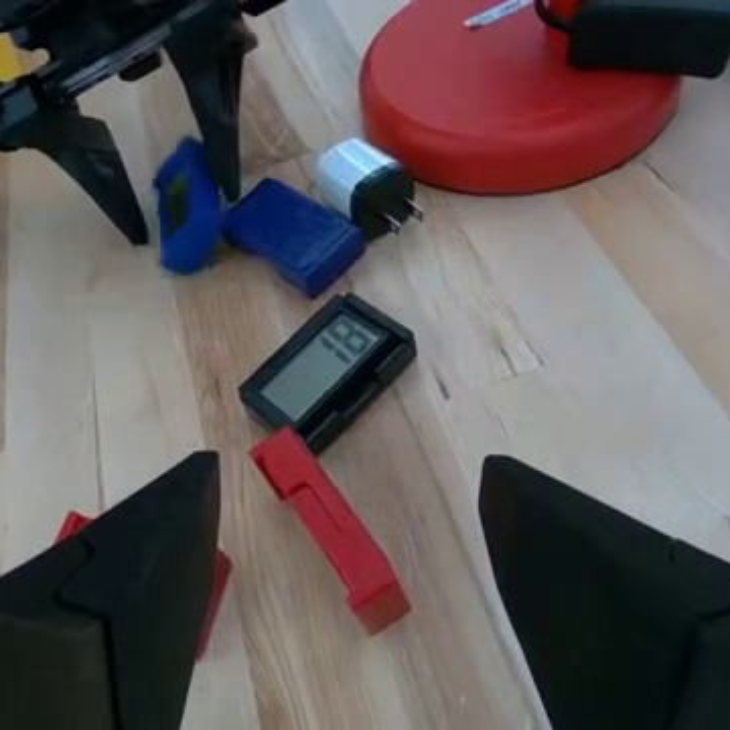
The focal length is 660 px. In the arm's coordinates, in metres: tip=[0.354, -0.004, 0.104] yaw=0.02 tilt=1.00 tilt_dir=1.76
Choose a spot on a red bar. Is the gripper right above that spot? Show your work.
Red bar: at (331, 530)
Going straight down, the gripper lands at: (420, 646)
Gap right in the image ≈ -0.019 m
Gap up in the image ≈ 0.026 m
Image right, in the arm's axes = (cos(yaw), sin(yaw)) = (cos(0.02), sin(0.02)) = (1.000, 0.020)
Image up, in the arm's axes = (-sin(yaw), cos(yaw)) = (-0.020, 1.000)
Move = gap right × image right + gap up × image up = -0.019 × (1.000, 0.020) + 0.026 × (-0.020, 1.000) = (-0.020, 0.026) m
Goal = tip + move = (0.354, -0.004) + (-0.020, 0.026) = (0.334, 0.022) m
Length of the move = √((-0.020)² + 0.026²) = 0.033 m
Lined up (within 0.02 m)? 0.033 ≥ 0.02, so no
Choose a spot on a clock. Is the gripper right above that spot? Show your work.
Clock: at (329, 372)
Going straight down, the gripper lands at: (420, 646)
Gap right in the image ≈ -0.022 m
Gap up in the image ≈ 0.096 m
Image right, in the arm's axes = (cos(yaw), sin(yaw)) = (cos(0.02), sin(0.02)) = (1.000, 0.020)
Image up, in the arm's axes = (-sin(yaw), cos(yaw)) = (-0.020, 1.000)
Move = gap right × image right + gap up × image up = -0.022 × (1.000, 0.020) + 0.096 × (-0.020, 1.000) = (-0.024, 0.096) m
Goal = tip + move = (0.354, -0.004) + (-0.024, 0.096) = (0.330, 0.092) m
Length of the move = √((-0.024)² + 0.096²) = 0.099 m
Lined up (within 0.02 m)? 0.099 ≥ 0.02, so no
